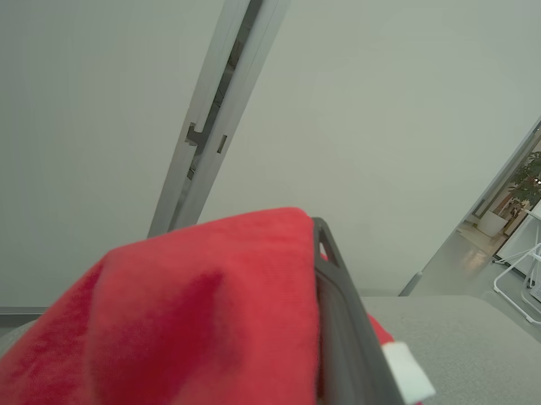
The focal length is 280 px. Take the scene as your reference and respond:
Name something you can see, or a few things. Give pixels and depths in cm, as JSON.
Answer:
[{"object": "seat", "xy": [471, 337], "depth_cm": 49.8}]

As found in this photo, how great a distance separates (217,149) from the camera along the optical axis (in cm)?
51.4

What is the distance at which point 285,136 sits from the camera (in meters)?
0.539

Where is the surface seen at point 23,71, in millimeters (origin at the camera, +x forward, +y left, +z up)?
(364, 315, 167)

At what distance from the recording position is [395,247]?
86.2 cm

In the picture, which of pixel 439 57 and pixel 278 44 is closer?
pixel 278 44

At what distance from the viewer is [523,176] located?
9.803 feet

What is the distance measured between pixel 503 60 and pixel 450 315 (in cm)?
63.0

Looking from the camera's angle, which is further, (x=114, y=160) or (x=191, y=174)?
(x=191, y=174)

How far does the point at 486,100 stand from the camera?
0.662 metres

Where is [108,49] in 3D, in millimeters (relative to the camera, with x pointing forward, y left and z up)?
(384, 219, 207)

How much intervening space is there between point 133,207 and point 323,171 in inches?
15.04

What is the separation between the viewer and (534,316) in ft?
5.654

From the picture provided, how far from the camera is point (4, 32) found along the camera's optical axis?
0.337 metres

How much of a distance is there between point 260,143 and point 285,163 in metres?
0.073

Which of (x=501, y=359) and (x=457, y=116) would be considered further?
(x=457, y=116)

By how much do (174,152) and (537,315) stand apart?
2.616 m

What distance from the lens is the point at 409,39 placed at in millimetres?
510
